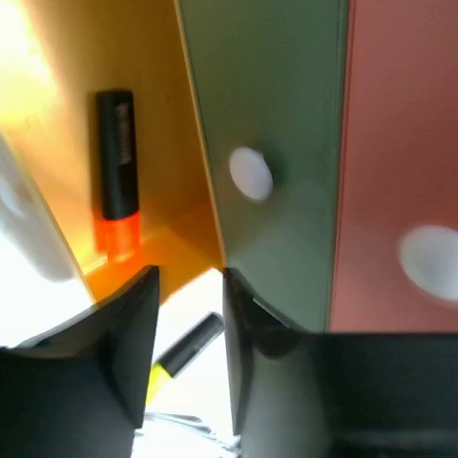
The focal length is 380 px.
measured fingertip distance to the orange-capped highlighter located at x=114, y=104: 11 centimetres
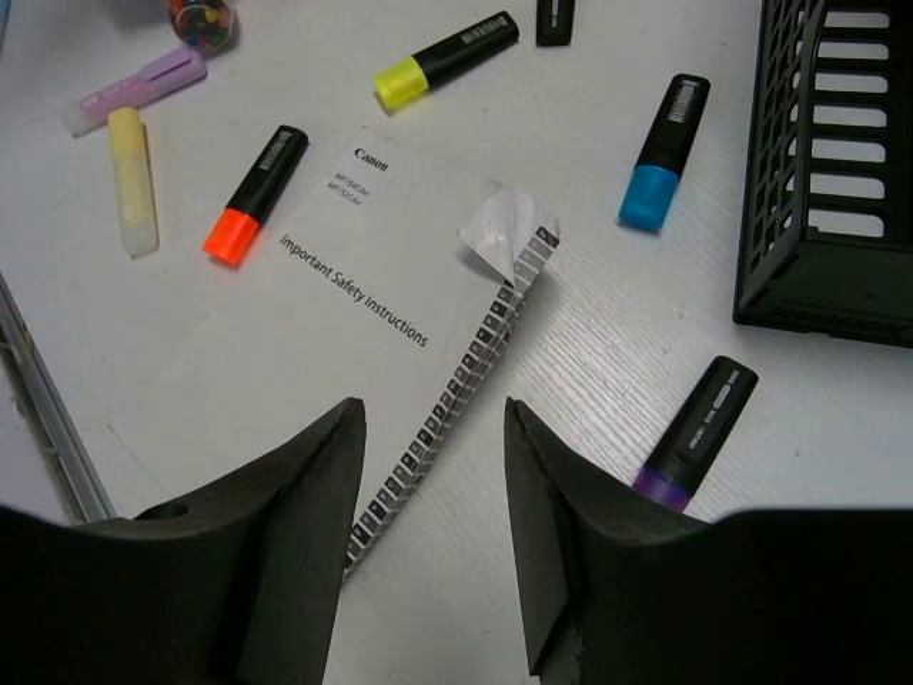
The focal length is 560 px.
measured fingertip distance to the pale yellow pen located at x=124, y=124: 40 centimetres
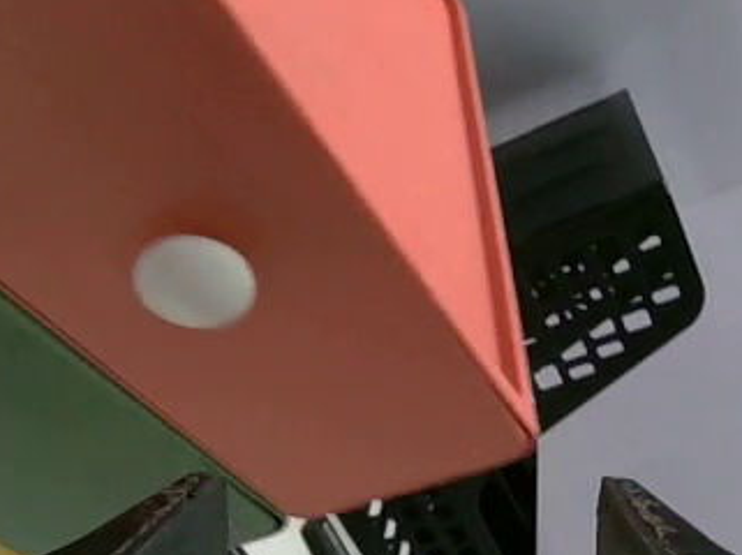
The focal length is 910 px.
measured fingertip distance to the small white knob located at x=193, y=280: 6 centimetres
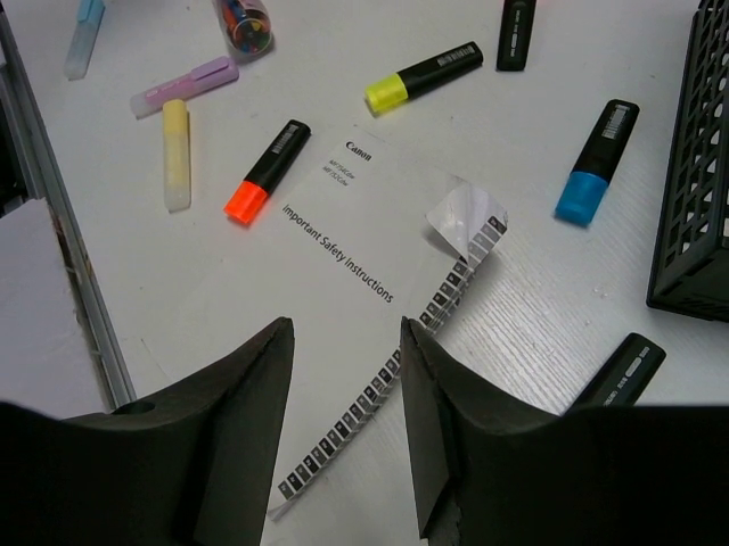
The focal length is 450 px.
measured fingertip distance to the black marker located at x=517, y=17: 37 centimetres
